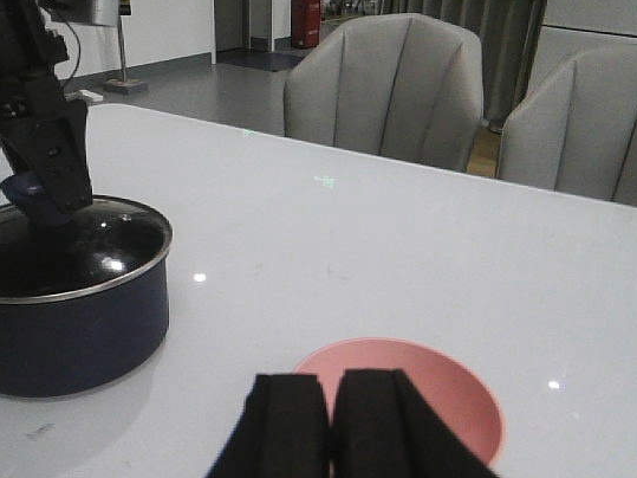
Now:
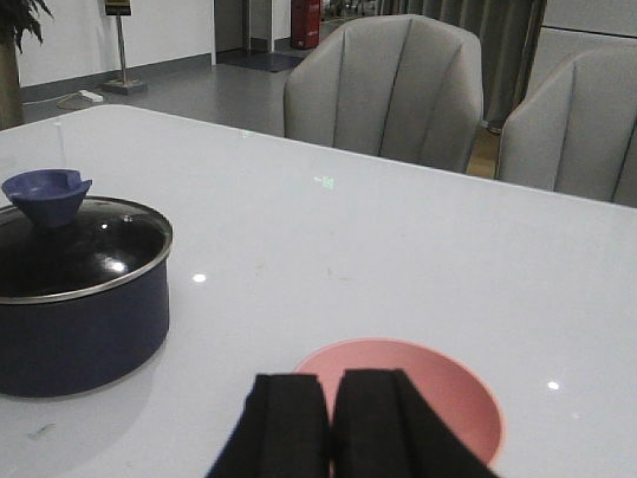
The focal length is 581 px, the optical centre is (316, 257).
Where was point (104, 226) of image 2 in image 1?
[103, 225]
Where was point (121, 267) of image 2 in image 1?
[120, 267]
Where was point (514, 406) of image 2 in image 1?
[515, 406]
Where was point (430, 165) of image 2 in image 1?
[430, 164]
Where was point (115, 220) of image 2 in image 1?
[114, 219]
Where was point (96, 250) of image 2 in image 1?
[95, 249]
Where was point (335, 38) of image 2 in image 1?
[335, 37]
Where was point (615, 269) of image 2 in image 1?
[615, 268]
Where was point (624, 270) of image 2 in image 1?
[625, 269]
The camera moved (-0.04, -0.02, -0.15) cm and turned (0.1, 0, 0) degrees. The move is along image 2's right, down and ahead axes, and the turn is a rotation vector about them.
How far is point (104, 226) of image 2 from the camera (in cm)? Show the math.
Same point in image 1: (103, 225)
Lens distortion: small
Without the rotation = (103, 225) rotated by (-0.1, 0, 0) degrees = (103, 226)
Disparity in x = 103 - 104 = -1 px, too small to triangulate
Estimated depth ≈ 45.7 cm
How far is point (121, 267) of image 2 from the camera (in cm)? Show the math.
Same point in image 1: (120, 267)
Lens distortion: small
Without the rotation = (120, 267) rotated by (-0.1, 0, 0) degrees = (120, 268)
Disparity in x = 120 - 121 = -1 px, too small to triangulate
Estimated depth ≈ 41.8 cm
